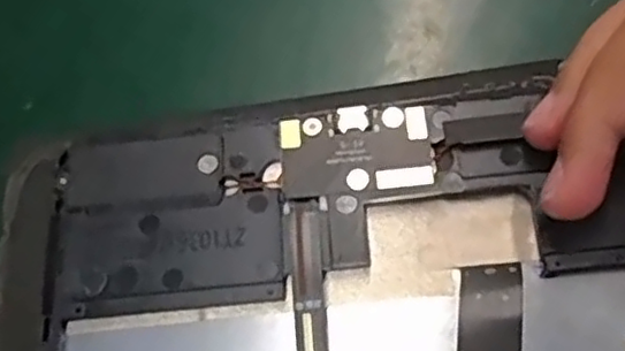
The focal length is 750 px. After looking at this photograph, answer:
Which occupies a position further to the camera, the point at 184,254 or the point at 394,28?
the point at 394,28

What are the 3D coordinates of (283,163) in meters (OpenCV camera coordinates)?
(-0.007, -0.003, 0.182)

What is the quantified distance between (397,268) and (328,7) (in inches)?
3.40

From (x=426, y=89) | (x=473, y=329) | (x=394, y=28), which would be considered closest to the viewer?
(x=473, y=329)

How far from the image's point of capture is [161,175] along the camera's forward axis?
0.18 m

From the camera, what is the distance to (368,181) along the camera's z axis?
0.18 meters

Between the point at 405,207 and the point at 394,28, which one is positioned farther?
the point at 394,28

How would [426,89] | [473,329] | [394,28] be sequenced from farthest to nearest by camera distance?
1. [394,28]
2. [426,89]
3. [473,329]

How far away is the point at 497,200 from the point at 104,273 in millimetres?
93

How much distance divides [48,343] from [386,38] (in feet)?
0.39

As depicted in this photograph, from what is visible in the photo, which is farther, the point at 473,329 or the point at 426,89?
the point at 426,89

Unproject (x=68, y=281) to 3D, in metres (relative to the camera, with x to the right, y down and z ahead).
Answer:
(-0.056, 0.024, 0.178)

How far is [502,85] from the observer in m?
0.19

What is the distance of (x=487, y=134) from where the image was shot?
0.587 feet

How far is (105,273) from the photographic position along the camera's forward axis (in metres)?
0.18

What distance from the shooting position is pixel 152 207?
0.594ft

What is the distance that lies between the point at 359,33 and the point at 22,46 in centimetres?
10.1

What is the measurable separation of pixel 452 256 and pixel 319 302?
0.03 m

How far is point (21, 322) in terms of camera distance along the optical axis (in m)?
0.18

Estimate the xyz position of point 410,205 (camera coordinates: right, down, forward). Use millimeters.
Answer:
(23, 7, 176)

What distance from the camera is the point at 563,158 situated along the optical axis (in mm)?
155

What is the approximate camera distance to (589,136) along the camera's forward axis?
0.15m
